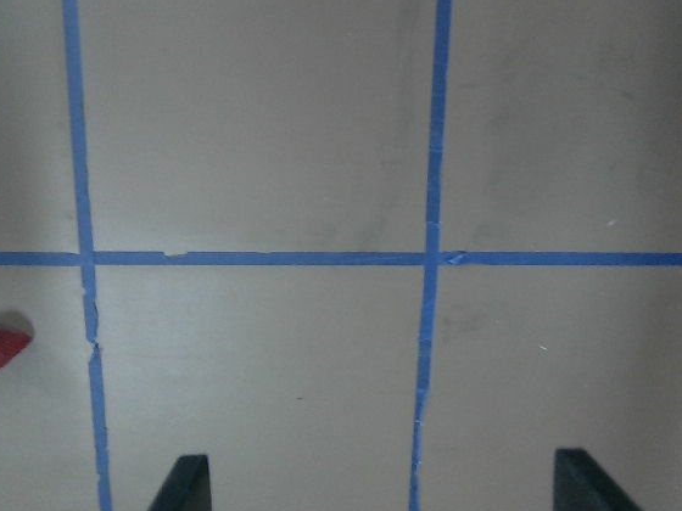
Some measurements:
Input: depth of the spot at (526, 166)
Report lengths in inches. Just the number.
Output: 15.5
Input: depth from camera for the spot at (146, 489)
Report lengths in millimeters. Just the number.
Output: 436
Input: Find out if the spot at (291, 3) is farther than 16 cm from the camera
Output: yes
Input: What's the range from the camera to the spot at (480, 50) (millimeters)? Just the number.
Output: 376
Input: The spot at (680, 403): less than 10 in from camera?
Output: no
